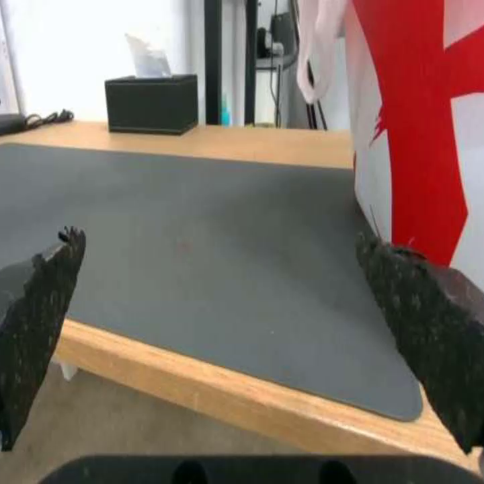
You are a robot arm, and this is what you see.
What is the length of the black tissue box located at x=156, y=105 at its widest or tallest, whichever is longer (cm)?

Around 22.4 cm, longest side.

